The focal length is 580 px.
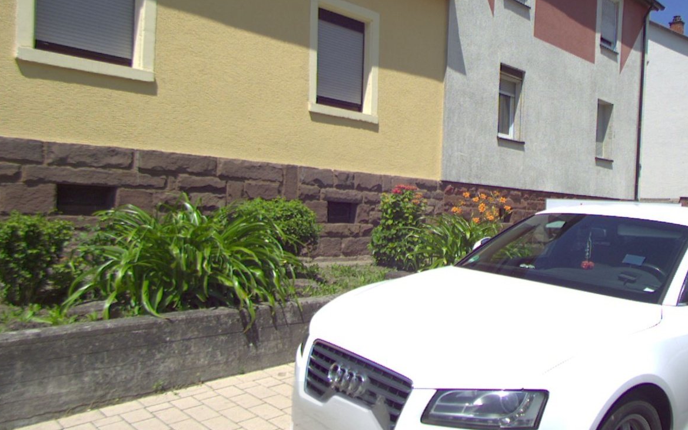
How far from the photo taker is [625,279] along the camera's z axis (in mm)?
4075

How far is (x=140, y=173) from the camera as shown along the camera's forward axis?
6895 mm

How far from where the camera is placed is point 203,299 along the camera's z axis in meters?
5.18

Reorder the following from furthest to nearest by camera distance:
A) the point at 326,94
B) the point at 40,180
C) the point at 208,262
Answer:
1. the point at 326,94
2. the point at 40,180
3. the point at 208,262

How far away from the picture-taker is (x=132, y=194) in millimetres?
6849

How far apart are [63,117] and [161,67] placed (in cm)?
123

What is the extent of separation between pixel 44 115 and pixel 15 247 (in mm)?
1844

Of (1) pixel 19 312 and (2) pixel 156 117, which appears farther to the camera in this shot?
(2) pixel 156 117

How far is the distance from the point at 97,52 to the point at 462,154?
6317 mm

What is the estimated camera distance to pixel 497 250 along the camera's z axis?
3.98 m

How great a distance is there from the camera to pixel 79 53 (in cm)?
668

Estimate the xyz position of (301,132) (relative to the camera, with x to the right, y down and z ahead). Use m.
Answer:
(-0.58, -1.14, 8.38)

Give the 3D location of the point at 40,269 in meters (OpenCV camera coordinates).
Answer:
(-2.49, 0.43, 5.10)

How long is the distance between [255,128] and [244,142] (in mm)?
248

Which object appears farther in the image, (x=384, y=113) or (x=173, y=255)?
(x=384, y=113)

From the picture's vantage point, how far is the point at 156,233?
500cm

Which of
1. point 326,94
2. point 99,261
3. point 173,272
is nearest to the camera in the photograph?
point 173,272

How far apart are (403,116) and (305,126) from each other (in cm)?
205

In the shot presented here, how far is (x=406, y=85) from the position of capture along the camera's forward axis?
972cm

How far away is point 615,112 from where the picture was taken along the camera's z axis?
14785 mm

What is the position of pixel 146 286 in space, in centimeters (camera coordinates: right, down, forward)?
(-163, 57, 505)

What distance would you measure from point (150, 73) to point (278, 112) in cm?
179

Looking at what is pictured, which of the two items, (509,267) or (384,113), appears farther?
(384,113)
